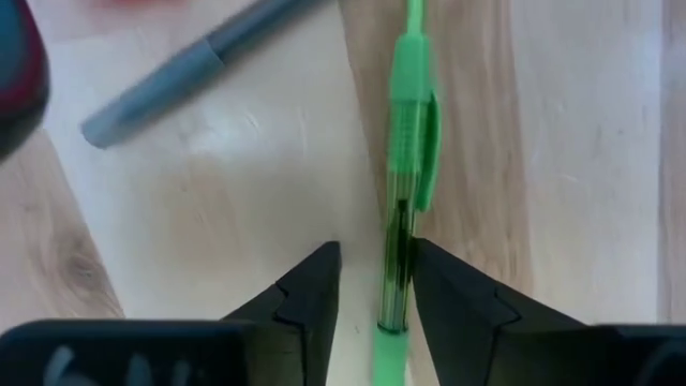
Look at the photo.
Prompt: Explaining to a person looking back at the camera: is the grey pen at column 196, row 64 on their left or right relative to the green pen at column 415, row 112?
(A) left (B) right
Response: B

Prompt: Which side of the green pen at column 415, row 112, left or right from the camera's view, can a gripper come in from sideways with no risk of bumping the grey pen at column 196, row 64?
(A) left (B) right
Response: B

